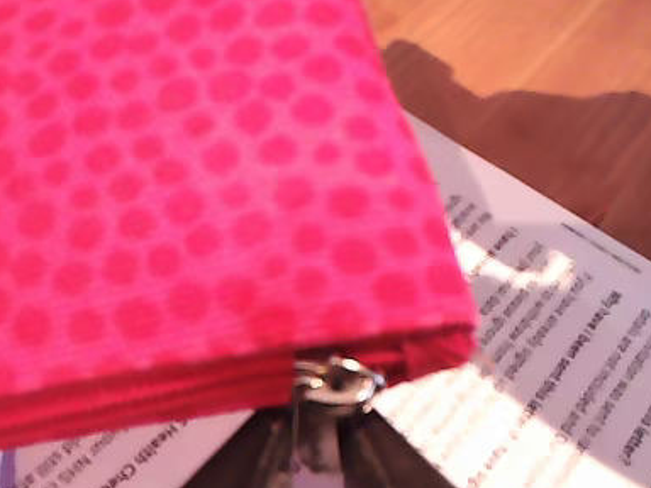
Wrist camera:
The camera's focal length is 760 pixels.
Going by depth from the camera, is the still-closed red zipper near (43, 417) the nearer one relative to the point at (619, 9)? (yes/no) Yes
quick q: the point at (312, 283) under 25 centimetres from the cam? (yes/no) Yes
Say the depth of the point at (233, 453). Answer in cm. 10.6 centimetres
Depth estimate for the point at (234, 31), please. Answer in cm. 12.7 centimetres
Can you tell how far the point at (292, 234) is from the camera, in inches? 4.3 inches
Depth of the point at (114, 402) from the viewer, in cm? 10.8 centimetres
